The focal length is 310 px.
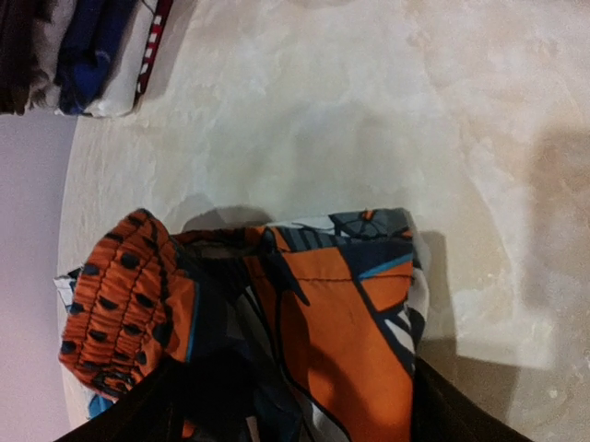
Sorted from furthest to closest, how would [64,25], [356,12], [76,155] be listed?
[76,155]
[64,25]
[356,12]

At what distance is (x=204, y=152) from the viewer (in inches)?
6.76

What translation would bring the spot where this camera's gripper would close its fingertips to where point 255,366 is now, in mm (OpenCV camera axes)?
(-12, -5, -1)

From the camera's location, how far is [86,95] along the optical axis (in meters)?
0.201

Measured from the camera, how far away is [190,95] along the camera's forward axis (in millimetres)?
188

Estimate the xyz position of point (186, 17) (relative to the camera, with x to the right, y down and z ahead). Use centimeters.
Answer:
(-8.7, -16.2, 21.1)

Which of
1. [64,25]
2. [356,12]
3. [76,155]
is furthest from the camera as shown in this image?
[76,155]

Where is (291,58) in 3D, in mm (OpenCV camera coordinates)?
(-1, -76, 139)

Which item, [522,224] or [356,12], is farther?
[356,12]

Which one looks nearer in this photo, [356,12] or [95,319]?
[95,319]

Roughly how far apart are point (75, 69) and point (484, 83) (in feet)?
0.847

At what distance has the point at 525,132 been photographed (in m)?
0.078

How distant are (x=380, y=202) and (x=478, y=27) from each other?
0.078 meters

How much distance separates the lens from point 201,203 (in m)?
0.169

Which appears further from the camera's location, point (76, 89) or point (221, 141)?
point (76, 89)

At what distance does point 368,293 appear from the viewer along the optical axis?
0.273 feet

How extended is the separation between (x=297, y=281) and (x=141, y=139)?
7.63 inches

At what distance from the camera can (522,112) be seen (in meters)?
0.079

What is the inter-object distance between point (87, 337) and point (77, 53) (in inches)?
8.31

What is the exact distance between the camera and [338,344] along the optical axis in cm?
8.7

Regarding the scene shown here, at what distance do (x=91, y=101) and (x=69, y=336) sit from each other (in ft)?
0.719

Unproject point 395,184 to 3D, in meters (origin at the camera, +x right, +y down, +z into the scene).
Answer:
(0.036, -0.011, 0.105)

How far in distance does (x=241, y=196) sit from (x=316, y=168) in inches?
1.68

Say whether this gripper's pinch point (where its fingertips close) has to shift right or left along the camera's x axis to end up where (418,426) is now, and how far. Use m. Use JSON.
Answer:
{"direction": "right", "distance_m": 0.040}

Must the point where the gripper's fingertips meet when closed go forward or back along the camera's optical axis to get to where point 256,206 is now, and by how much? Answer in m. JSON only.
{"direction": "forward", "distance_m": 0.051}

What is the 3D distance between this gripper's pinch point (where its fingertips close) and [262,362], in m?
0.012

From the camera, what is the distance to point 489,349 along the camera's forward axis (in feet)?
0.262
